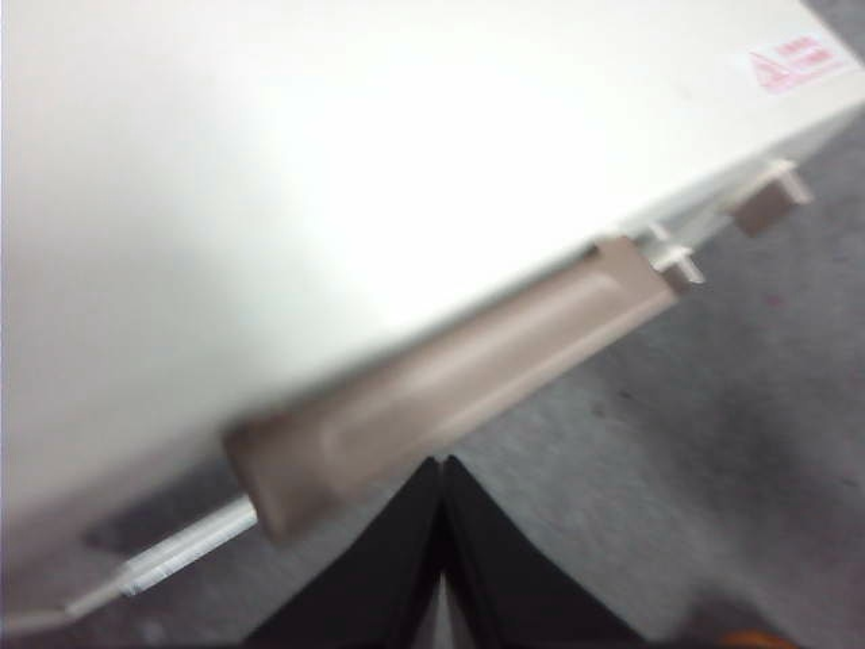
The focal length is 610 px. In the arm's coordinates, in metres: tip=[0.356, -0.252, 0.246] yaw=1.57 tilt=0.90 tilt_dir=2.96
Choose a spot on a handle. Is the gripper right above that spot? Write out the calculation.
Handle: at (460, 373)
Where the gripper would land: (435, 487)
Offset right in the image ≈ 0.009 m
Offset up in the image ≈ 0.034 m
Image right, in the arm's axes = (cos(yaw), sin(yaw)) = (cos(1.57), sin(1.57)) = (0.001, 1.000)
Image up, in the arm's axes = (-sin(yaw), cos(yaw)) = (-1.000, 0.001)
Move = offset right × image right + offset up × image up = 0.009 × (0.001, 1.000) + 0.034 × (-1.000, 0.001) = (-0.034, 0.009) m
Target = tip + move = (0.356, -0.252) + (-0.034, 0.009) = (0.322, -0.243) m
Length of the move = √((-0.034)² + 0.009²) = 0.035 m
Lined up (within 0.02 m)? 0.035 ≥ 0.02, so no
